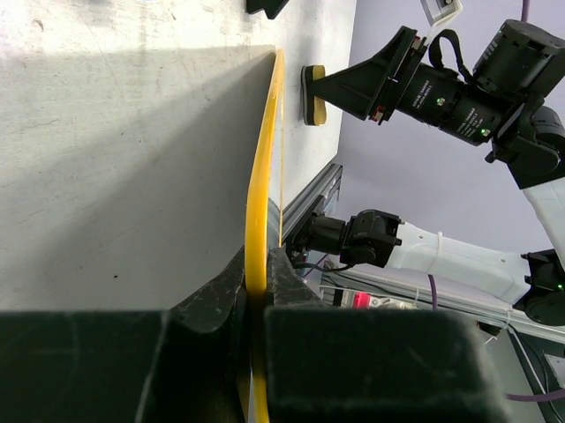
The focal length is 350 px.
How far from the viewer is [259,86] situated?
0.309 meters

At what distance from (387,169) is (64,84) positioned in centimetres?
75.6

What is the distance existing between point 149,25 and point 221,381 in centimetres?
17.5

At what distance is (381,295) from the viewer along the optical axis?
0.877 m

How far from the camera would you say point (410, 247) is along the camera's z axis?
0.521 m

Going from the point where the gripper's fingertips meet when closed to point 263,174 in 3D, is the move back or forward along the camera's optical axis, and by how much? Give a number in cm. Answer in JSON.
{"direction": "back", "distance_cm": 4.1}

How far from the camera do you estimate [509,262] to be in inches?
19.74

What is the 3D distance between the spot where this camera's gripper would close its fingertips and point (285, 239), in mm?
346

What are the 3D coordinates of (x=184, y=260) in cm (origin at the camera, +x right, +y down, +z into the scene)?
(-6.5, 3.3, 24.9)

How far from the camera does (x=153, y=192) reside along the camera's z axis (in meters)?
0.201

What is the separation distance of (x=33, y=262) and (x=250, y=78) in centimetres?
21.7

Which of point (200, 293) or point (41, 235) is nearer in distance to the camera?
point (200, 293)

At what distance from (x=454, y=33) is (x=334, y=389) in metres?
0.440

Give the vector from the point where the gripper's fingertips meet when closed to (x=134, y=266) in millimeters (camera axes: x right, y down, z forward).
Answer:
(-76, 13, 49)

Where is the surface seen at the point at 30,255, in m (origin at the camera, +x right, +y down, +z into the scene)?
(-0.098, 0.016, 0.137)

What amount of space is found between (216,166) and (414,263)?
0.384m

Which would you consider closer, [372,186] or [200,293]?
[200,293]

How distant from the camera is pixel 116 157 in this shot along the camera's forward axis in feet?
0.556

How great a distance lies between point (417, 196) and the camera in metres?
0.808

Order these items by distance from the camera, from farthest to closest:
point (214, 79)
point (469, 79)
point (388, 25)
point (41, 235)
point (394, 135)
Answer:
point (394, 135) → point (388, 25) → point (469, 79) → point (214, 79) → point (41, 235)

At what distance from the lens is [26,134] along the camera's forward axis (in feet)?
0.414

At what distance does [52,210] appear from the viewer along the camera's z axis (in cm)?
14.2

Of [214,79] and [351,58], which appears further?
[351,58]

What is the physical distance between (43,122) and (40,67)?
2.0cm

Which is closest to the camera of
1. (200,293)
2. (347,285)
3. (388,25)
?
(200,293)

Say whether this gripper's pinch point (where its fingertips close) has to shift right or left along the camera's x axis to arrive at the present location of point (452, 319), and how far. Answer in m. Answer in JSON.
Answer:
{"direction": "right", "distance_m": 0.023}

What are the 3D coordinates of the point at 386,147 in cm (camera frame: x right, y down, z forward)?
(25.1, -15.3, 78.6)
